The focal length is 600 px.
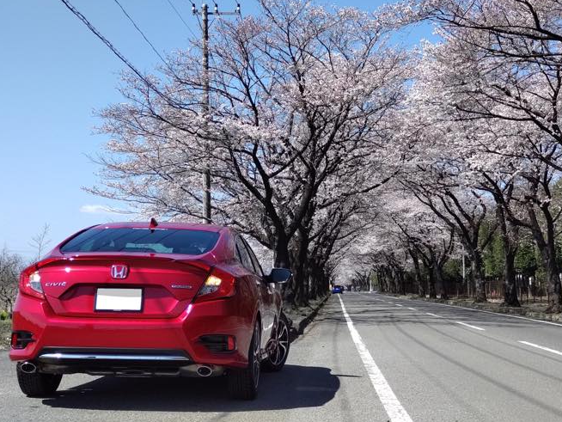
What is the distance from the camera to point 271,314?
7.08 meters

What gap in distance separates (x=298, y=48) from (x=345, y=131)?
12.4 ft

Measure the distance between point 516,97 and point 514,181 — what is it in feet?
41.3

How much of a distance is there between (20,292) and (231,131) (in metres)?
13.8

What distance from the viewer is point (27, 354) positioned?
496 cm

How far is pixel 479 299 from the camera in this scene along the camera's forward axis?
120 feet

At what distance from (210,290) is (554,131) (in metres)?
16.5

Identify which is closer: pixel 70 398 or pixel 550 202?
pixel 70 398

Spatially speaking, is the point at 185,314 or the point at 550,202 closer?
the point at 185,314

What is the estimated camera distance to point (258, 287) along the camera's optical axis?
6.15m

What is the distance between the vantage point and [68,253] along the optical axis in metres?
5.28

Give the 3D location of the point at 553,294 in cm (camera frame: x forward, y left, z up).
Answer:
(2492, -1145, -350)

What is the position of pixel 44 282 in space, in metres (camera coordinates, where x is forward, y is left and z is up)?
(5.06, 1.97, -0.59)

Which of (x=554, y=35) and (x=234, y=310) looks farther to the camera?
(x=554, y=35)

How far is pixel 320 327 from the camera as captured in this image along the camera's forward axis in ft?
55.4

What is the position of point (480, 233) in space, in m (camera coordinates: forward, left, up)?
(59.99, -20.16, -2.25)

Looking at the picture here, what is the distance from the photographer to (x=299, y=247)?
26026 millimetres

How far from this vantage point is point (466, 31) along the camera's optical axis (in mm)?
14972

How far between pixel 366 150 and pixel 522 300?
93.7ft

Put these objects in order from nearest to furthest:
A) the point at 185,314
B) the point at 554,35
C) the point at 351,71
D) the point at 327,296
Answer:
the point at 185,314 < the point at 554,35 < the point at 351,71 < the point at 327,296

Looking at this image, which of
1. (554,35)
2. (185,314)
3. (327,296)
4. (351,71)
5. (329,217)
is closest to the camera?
(185,314)

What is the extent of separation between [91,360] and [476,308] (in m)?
29.0

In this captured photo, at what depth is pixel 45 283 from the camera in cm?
505
